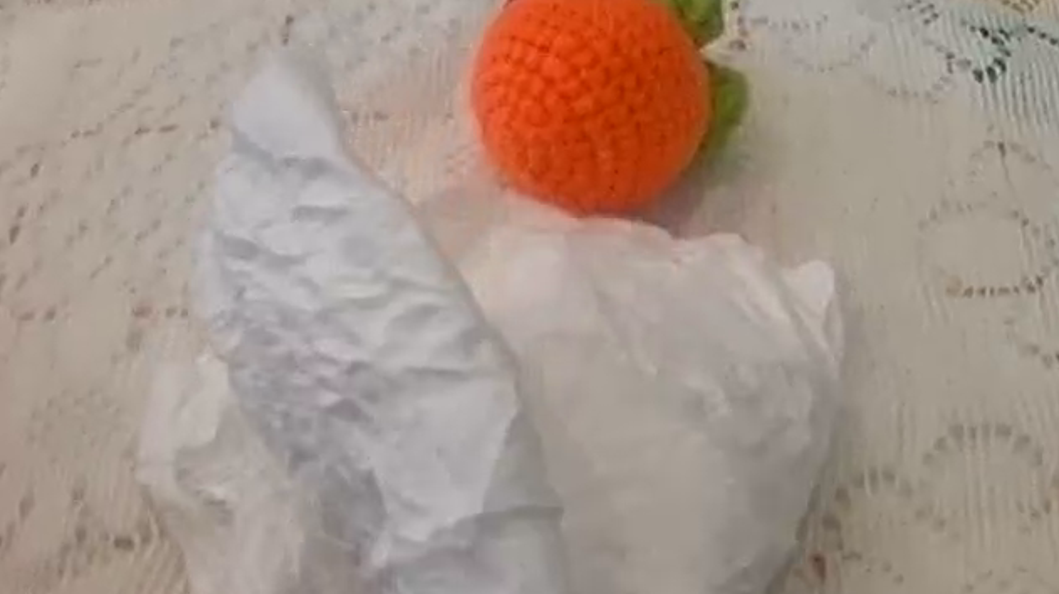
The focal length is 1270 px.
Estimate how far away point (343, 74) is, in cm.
25.4
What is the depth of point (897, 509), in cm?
19.3
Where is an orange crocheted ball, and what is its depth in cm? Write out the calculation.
Location: (586, 81)
Endpoints: (478, 49), (704, 141)
Apparent span = √((704 - 478)² + (141 - 49)²) = 244 px
True span ≈ 4.2 cm
Depth = focal length · true span / apparent span = 1270 · 4.2 / 244 = 21.9 cm
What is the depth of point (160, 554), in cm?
19.1
